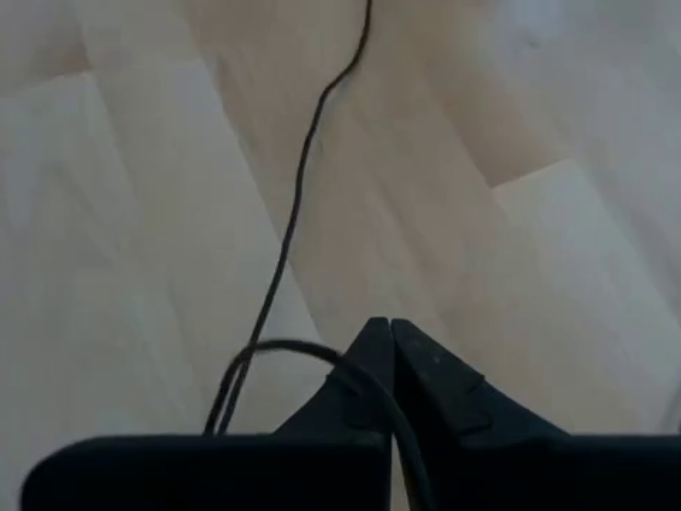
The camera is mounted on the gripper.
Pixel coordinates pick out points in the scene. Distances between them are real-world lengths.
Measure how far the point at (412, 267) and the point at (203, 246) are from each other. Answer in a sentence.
As the crow flies, the point at (412, 267) to the point at (203, 246) is 78 mm.

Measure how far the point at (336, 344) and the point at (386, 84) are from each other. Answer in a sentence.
As the crow flies, the point at (336, 344) to the point at (386, 84) is 115 mm.

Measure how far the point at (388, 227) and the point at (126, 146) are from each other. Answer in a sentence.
As the crow flies, the point at (388, 227) to the point at (126, 146) is 108 mm.

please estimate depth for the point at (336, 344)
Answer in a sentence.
The distance from the camera to the point at (336, 344) comes out to 164 mm.

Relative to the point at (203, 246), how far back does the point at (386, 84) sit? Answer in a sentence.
Taking the point at (203, 246) as the reference, the point at (386, 84) is farther away by 30 mm.

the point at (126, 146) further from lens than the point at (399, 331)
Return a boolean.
true

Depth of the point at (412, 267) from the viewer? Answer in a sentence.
The point at (412, 267) sits 175 mm from the camera.

